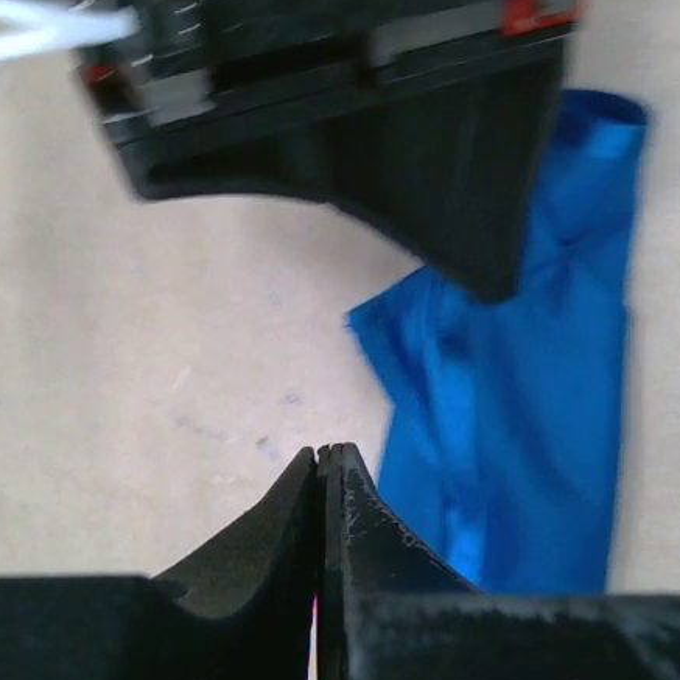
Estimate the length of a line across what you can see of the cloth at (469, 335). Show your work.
Physical size ≈ 8.4 cm
Edge pixels: (351, 326), (624, 348)
Apparent size = sqrt((624 - 351)^2 + (348 - 326)^2) = 274 px
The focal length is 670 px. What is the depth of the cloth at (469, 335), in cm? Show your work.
Distance from the camera = focal length * physical size / apparent size = 670 * 8.4 / 274 = 20.5 cm
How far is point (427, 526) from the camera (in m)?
0.217
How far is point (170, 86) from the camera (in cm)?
10.7
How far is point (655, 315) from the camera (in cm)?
20.5
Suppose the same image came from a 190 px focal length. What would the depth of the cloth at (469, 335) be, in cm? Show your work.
Distance from the camera = focal length * physical size / apparent size = 190 * 8.4 / 274 = 5.8 cm
